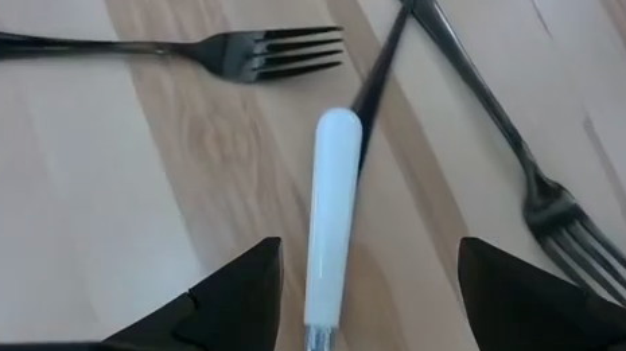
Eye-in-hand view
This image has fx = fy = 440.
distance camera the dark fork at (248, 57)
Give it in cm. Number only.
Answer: 18.6
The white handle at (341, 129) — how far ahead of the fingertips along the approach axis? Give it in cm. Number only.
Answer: 7.5
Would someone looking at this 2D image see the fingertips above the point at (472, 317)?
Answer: yes
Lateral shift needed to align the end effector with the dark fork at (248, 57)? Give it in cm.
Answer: left by 4.6
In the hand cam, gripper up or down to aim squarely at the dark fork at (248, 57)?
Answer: up
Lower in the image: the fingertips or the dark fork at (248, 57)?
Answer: the fingertips
